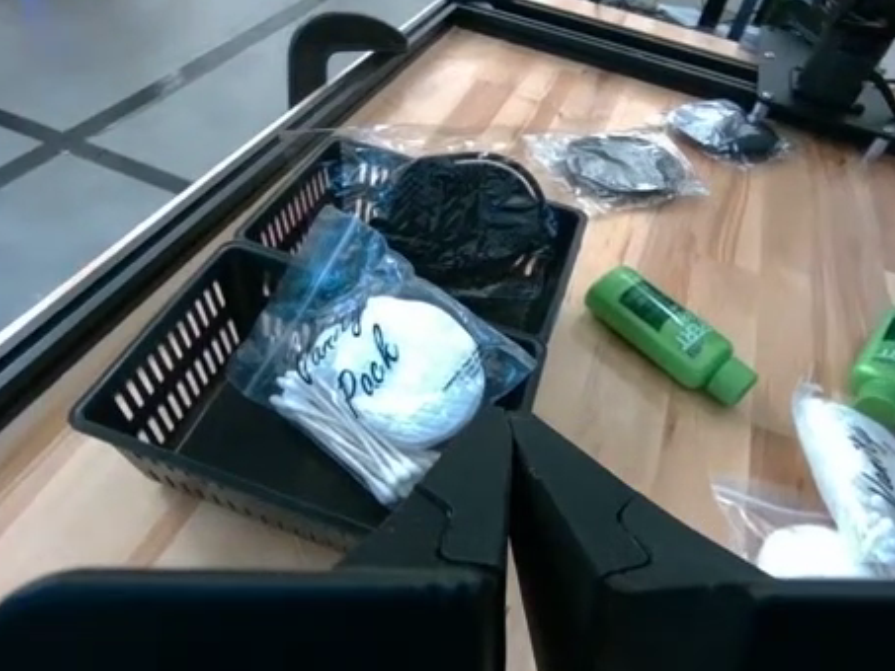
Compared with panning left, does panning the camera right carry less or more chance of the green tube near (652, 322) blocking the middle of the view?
More

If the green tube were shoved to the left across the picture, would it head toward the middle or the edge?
The middle

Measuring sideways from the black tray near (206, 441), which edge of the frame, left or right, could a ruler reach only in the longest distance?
Right

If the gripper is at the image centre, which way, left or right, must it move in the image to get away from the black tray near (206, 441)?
Right

